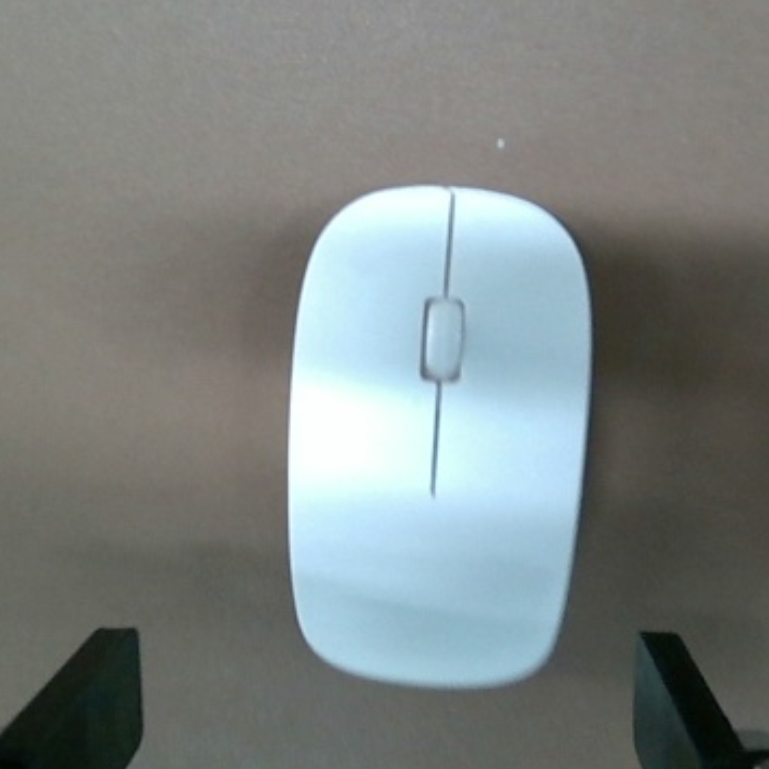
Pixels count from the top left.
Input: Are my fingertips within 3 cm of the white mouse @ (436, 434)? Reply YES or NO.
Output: NO
